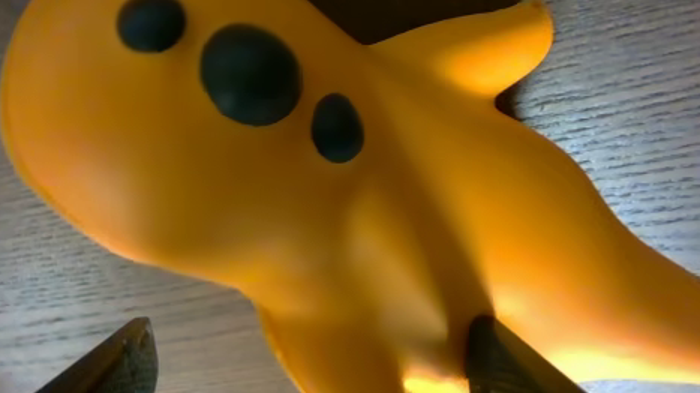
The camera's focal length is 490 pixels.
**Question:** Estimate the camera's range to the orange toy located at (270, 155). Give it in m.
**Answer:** 0.072 meters

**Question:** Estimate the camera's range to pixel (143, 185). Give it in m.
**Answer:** 0.065 meters

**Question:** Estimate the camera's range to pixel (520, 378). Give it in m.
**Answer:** 0.076 meters

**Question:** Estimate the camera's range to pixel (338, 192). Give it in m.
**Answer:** 0.079 meters

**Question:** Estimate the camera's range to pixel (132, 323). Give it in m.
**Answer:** 0.085 meters

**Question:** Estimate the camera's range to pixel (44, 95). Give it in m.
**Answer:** 0.063 meters

